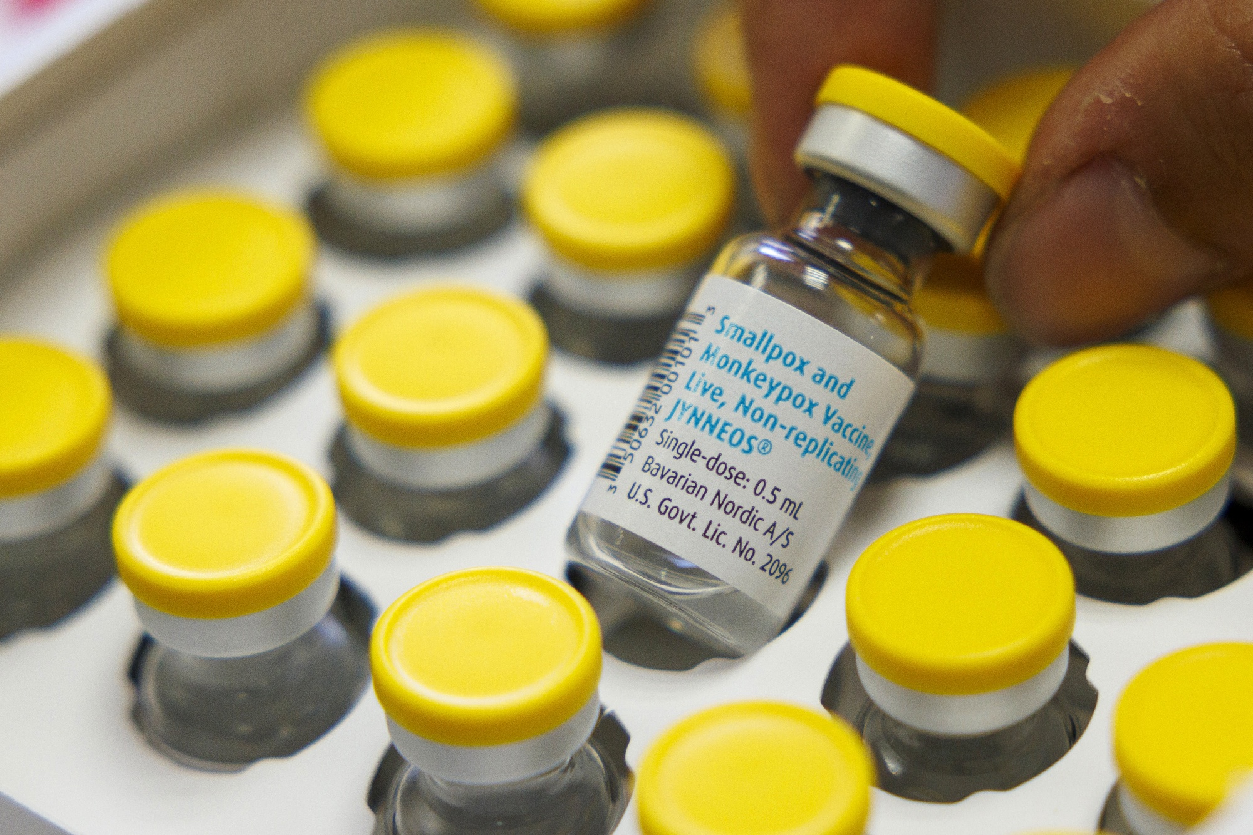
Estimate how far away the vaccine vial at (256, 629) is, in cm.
20.8
